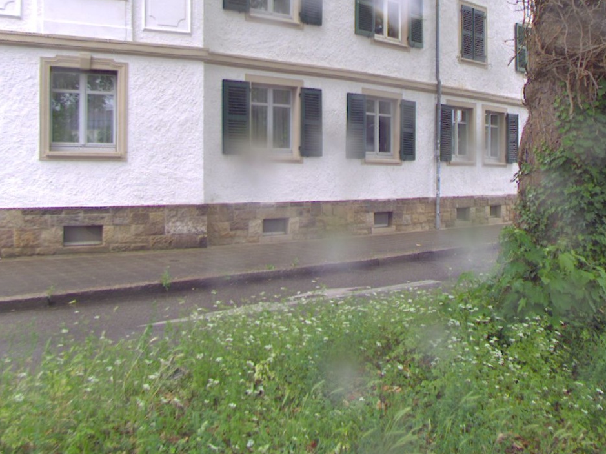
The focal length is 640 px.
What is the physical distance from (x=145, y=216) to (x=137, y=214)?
0.16m

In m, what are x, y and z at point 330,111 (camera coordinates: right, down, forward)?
(0.65, -2.61, 14.89)

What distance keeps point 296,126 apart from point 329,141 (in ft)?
3.16

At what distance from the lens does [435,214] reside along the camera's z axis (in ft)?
57.6

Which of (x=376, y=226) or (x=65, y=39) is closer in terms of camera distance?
(x=65, y=39)

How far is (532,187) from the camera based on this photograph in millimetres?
4892

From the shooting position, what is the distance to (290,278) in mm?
10447

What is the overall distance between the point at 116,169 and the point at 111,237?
1.23 meters

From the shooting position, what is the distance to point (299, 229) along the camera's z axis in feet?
47.5

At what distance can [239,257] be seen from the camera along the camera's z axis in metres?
11.6

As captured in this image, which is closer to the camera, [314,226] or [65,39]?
[65,39]

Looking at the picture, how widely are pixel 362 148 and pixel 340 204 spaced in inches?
60.4

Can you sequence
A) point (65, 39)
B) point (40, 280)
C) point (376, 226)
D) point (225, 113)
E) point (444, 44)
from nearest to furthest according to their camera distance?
point (40, 280)
point (65, 39)
point (225, 113)
point (376, 226)
point (444, 44)

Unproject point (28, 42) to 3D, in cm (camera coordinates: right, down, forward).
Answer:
(-492, -319, 1138)

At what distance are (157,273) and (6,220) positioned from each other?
3.47 meters

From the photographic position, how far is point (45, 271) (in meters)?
9.94

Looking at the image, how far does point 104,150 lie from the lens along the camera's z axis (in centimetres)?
1202

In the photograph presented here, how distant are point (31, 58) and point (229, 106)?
3.84 m

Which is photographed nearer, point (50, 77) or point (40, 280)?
point (40, 280)

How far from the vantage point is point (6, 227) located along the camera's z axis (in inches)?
453

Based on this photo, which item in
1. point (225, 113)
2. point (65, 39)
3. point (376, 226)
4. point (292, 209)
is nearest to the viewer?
point (65, 39)

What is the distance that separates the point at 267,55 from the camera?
543 inches

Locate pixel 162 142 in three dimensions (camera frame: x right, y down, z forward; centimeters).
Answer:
(-274, -160, 1250)
